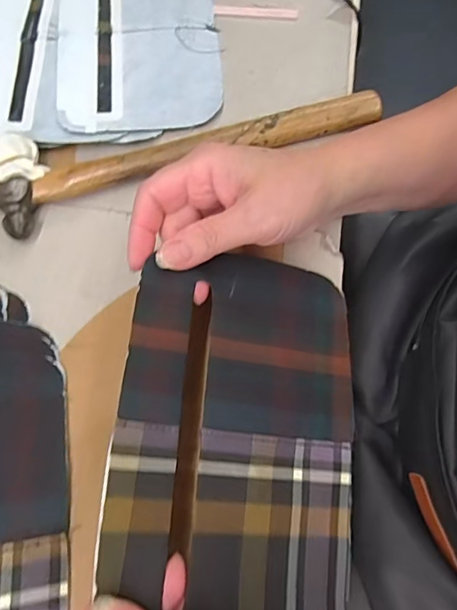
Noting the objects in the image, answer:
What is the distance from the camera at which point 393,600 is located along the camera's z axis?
39.3 centimetres

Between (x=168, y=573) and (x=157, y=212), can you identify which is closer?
(x=168, y=573)

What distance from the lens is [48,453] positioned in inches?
11.04

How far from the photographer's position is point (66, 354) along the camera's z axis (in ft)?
0.99

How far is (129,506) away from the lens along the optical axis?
23.1 centimetres

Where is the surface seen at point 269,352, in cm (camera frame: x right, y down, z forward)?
(2.3, 2.6, 27.9)

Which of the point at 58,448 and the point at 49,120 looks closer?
the point at 58,448

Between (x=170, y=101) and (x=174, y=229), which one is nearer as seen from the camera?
(x=174, y=229)

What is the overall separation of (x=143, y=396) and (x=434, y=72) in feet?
5.99

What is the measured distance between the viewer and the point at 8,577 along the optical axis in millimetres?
256

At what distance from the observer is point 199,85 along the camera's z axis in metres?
0.36

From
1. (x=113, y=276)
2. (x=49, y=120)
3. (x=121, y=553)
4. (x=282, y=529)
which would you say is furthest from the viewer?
(x=49, y=120)

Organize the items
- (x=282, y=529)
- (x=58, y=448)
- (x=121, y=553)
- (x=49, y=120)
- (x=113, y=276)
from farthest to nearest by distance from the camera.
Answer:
(x=49, y=120), (x=113, y=276), (x=58, y=448), (x=282, y=529), (x=121, y=553)

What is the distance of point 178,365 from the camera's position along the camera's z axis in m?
0.26

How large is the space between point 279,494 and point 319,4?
37.6 cm

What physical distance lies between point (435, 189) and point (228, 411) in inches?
7.53

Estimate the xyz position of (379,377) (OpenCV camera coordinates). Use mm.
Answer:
(138, 64, 454)

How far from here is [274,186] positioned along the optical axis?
0.26 metres

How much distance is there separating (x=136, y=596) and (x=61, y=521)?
0.07 m

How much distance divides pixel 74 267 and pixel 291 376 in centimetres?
16.1

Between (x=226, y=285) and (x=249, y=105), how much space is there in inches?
6.55

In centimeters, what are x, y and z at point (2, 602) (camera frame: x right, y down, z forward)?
(-11.1, 14.3, 25.3)

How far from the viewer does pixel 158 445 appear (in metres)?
0.24
